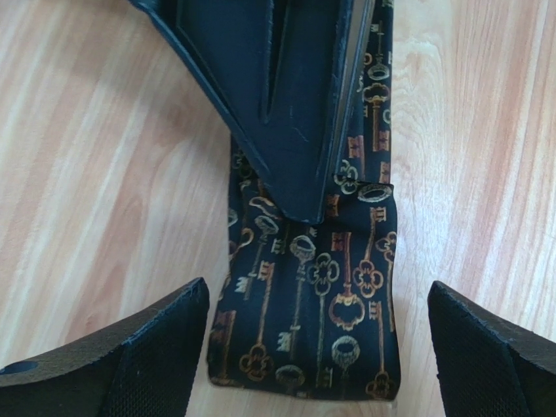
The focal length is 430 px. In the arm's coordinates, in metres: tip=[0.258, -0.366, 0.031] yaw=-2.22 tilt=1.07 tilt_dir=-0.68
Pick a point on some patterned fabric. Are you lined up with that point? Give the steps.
Patterned fabric: pixel (303, 339)
Where the gripper would land if lowered straight down: (317, 294)
Gap right in the image ≈ -0.005 m
Gap up in the image ≈ -0.015 m
Image right, in the arm's axes = (cos(yaw), sin(yaw)) = (cos(-2.22), sin(-2.22)) = (-0.605, -0.797)
Image up, in the arm's axes = (-sin(yaw), cos(yaw)) = (0.797, -0.605)
Move = gap right × image right + gap up × image up = -0.005 × (-0.605, -0.797) + (-0.015) × (0.797, -0.605) = (-0.009, 0.013) m
New position = tip + move = (0.258, -0.366) + (-0.009, 0.013) = (0.249, -0.353) m
Distance to move = √((-0.009)² + 0.013²) = 0.016 m
Lined up (within 0.02 m)? 0.016 < 0.02, so yes
